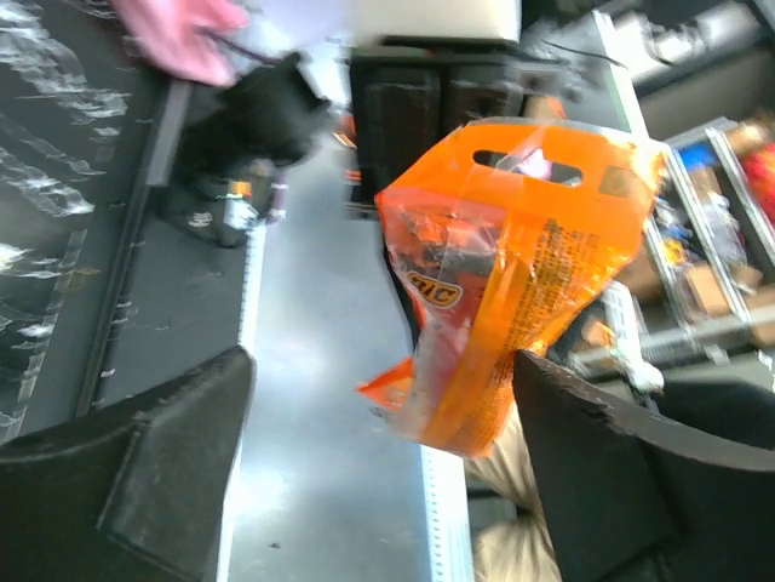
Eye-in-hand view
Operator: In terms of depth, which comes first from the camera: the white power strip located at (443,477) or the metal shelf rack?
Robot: That would be the white power strip.
